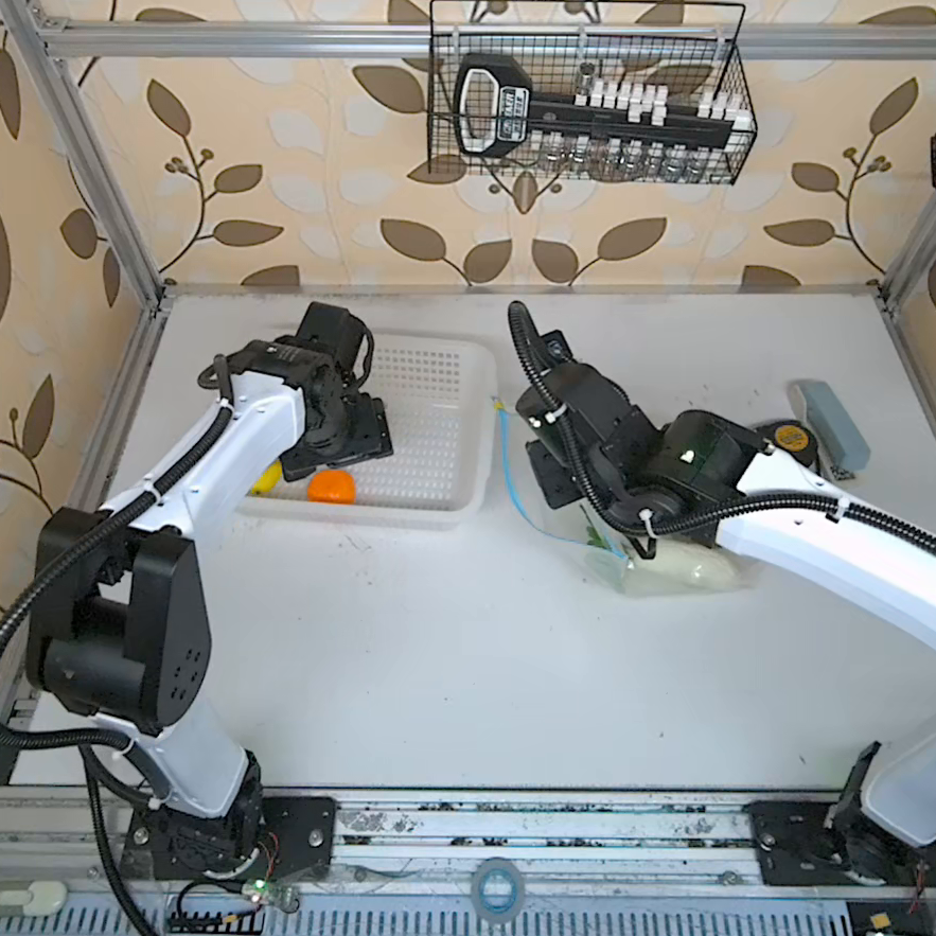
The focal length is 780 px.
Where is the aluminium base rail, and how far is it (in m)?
(624, 868), 0.745 m
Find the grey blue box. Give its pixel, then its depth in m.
(841, 435), 0.989 m
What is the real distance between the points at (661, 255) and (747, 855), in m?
0.80
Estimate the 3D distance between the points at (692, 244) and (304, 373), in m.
0.77
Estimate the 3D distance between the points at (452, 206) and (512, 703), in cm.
67.4
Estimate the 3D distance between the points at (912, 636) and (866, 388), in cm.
70.8
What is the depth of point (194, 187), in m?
1.12
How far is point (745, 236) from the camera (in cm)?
119.7
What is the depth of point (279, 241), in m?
1.20
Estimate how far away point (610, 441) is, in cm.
55.8
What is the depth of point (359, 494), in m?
1.00
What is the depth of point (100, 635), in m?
0.48
